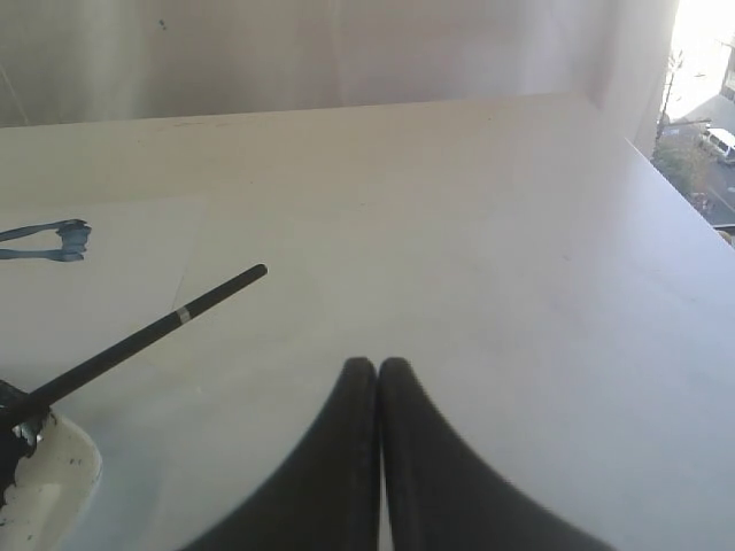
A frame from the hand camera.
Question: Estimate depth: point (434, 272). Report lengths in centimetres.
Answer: 42.7 cm

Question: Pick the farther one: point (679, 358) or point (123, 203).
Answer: point (123, 203)

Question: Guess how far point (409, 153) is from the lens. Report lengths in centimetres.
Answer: 61.3 cm

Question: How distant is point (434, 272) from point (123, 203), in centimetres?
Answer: 30.7 cm

